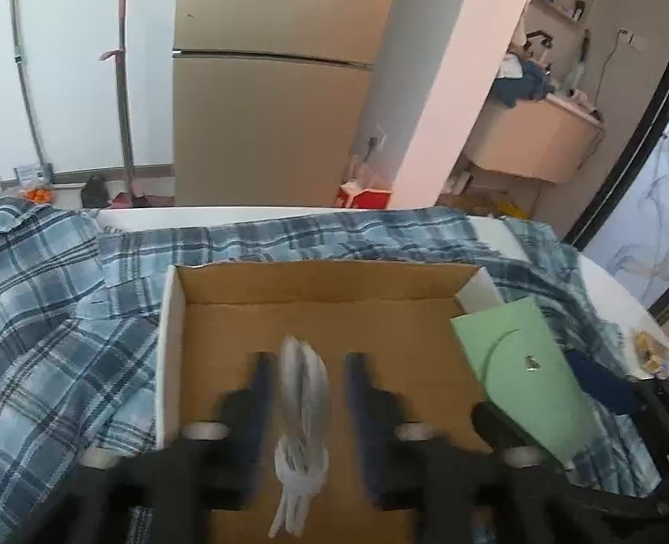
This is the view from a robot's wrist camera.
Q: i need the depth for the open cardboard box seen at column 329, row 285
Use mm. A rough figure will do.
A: Approximately 260 millimetres.
